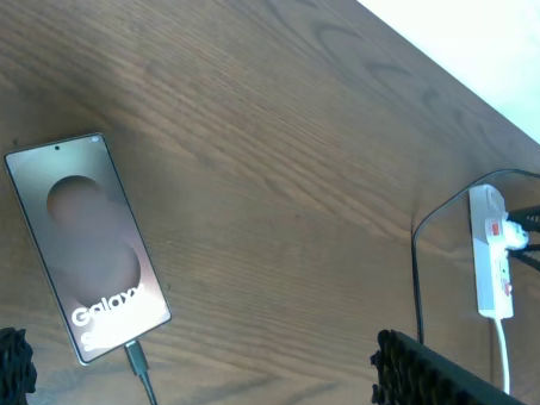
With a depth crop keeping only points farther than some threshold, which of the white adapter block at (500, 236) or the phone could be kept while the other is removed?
The white adapter block.
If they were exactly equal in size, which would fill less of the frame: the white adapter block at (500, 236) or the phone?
The white adapter block.
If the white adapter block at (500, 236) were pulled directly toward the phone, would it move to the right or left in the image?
Left.
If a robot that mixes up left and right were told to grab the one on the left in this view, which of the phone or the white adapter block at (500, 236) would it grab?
The white adapter block.
